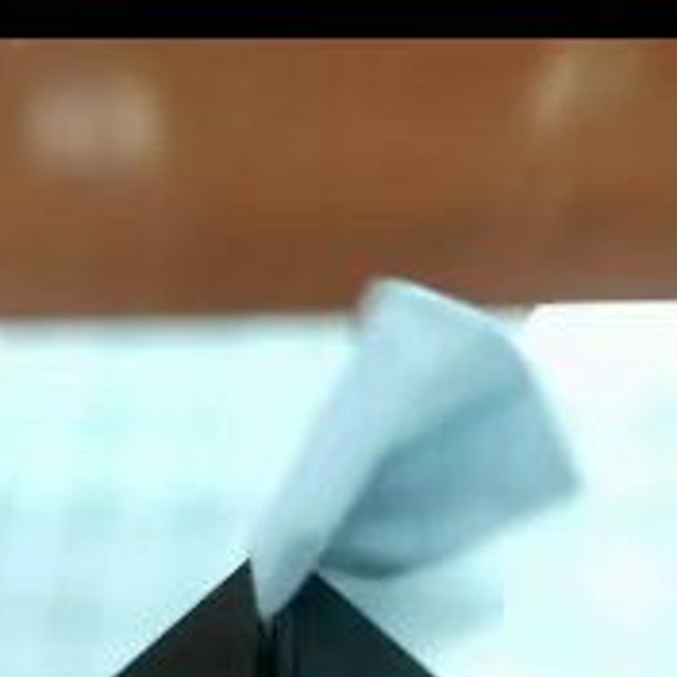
Question: From this vantage point, how far off is the point at x=90, y=275 (millimeters)?
Answer: 699 mm

Question: If I drew a straight line from the point at x=51, y=482 to the point at x=290, y=621, how long would it be (millimeters)?
Answer: 490 mm

Question: How far away from the viewer does the point at x=51, y=482 sit (millimeters)?
Answer: 609 mm

Question: Not the pixel distance, the real one: how far is the point at x=221, y=648 from the point at x=613, y=521 (millimeters)?
Answer: 466 mm

Question: Which has more distance from the camera: the point at x=544, y=317 or the point at x=221, y=648?
Answer: the point at x=544, y=317

Question: Find out if the point at x=613, y=521 is farther than 970 mm from the camera
Answer: no

